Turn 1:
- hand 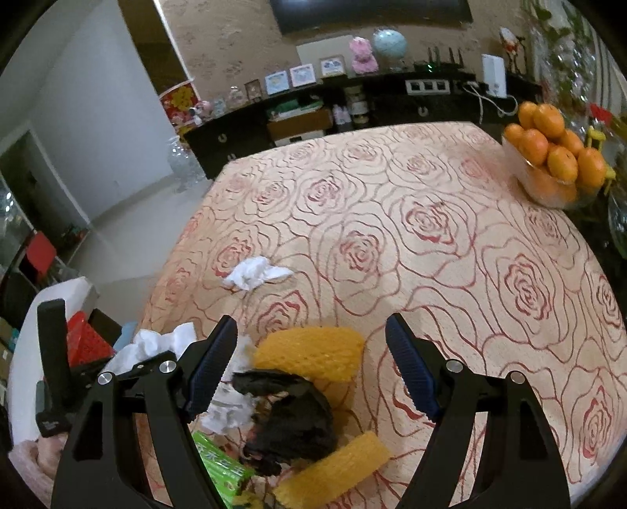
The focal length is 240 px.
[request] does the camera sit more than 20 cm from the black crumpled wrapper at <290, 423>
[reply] No.
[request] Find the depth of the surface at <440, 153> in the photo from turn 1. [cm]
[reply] Approx. 36 cm.
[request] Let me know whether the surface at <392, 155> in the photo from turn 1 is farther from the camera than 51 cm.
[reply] No.
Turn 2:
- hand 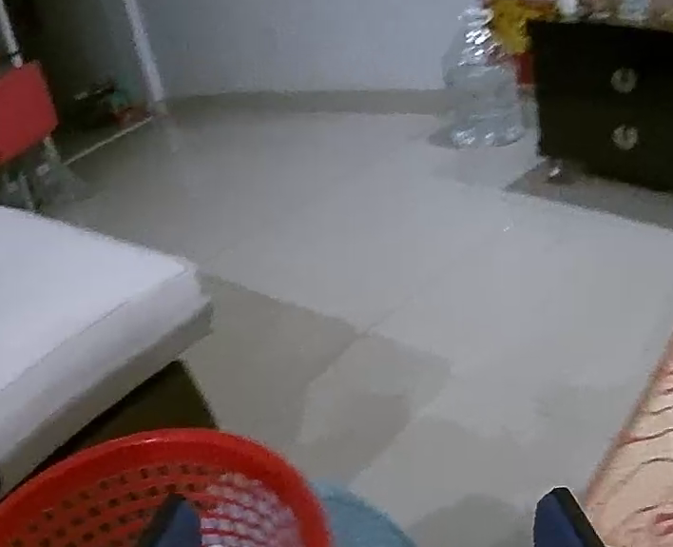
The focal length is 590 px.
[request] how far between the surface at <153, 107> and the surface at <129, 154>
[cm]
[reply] Approx. 85 cm.
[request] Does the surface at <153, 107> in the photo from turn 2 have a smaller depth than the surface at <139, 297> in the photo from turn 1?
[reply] No.
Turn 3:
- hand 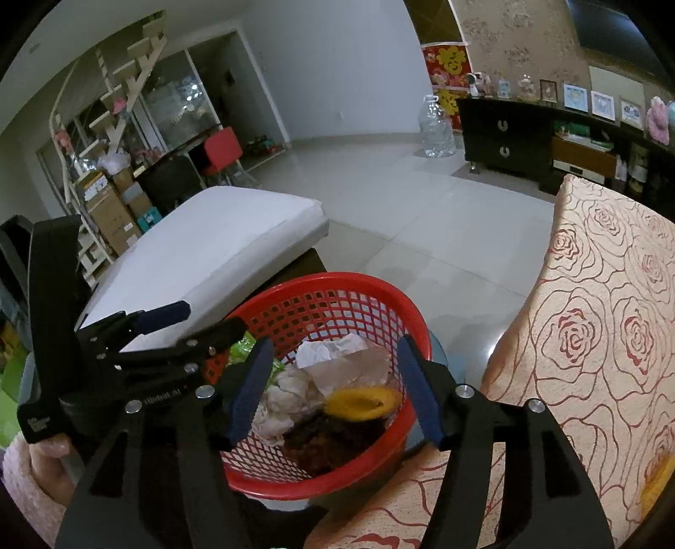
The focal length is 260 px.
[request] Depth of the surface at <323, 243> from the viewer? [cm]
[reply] Approx. 120 cm.
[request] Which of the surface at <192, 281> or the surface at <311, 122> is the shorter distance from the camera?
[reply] The surface at <192, 281>.
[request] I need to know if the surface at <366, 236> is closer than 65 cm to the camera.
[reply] No.
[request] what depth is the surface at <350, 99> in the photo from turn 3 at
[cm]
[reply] Approx. 207 cm.
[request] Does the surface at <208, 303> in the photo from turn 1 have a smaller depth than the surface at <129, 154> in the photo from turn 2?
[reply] Yes.
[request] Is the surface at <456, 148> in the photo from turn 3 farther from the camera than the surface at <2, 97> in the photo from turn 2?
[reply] No.
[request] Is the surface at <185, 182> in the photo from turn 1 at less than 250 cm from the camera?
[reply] Yes.
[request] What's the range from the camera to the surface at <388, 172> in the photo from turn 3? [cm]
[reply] Approx. 159 cm.
